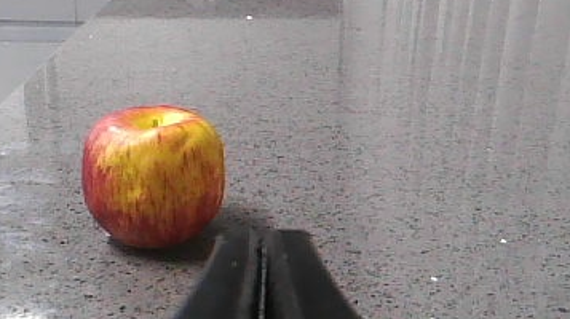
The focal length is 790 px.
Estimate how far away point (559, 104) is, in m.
0.630
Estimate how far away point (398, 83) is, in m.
0.676
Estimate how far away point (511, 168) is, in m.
0.507
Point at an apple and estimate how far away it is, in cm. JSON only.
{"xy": [150, 157], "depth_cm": 37.6}
